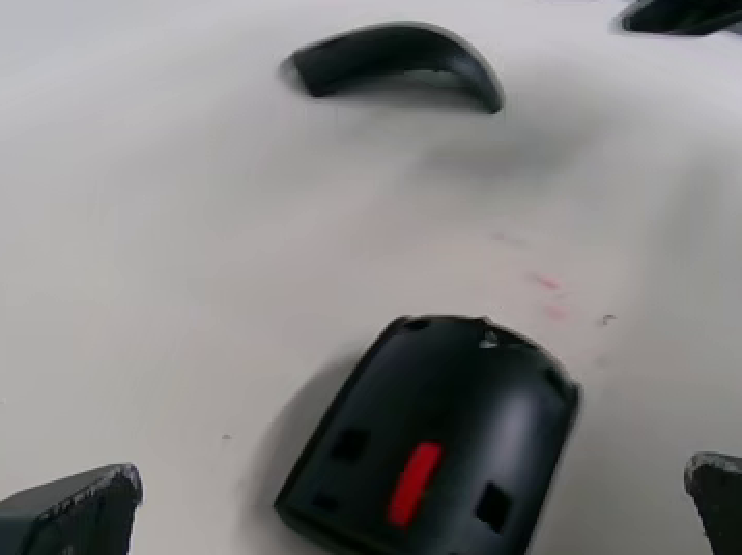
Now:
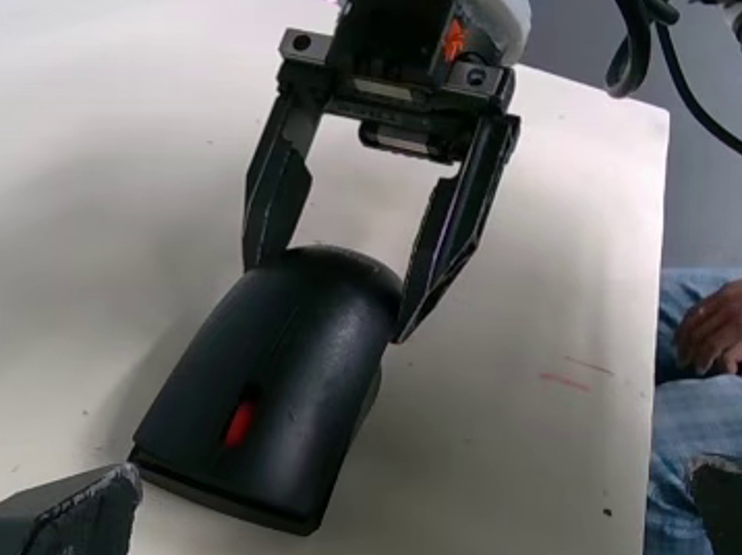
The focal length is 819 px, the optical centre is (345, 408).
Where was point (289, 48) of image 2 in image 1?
moved
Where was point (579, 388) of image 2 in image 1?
out of view
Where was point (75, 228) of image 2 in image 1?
[236, 219]
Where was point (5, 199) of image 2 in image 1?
[164, 184]
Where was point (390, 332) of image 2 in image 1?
moved
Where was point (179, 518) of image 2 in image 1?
out of view
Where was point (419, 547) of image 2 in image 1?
out of view
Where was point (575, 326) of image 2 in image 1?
out of view
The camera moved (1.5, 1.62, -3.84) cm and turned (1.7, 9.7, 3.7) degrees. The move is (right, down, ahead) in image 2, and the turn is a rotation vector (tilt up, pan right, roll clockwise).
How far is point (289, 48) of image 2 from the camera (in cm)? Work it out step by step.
In image 1: it moved, so can't triangulate
Estimated depth ≈ 25.4 cm
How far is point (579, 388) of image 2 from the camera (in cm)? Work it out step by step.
In image 1: out of view, so can't triangulate
Estimated depth ≈ 31.9 cm
